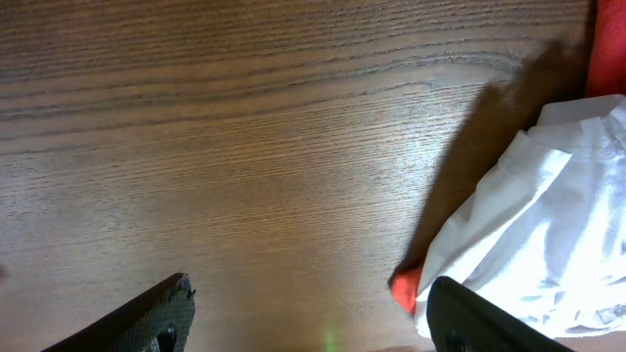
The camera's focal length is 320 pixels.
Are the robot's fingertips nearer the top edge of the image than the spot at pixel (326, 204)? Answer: No
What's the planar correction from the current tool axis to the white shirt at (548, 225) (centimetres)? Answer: Right: 12.9 centimeters, down: 2.5 centimeters
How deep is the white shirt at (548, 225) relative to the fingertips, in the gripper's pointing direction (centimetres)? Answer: Around 7.3 centimeters
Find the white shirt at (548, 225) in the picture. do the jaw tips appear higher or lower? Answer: Lower
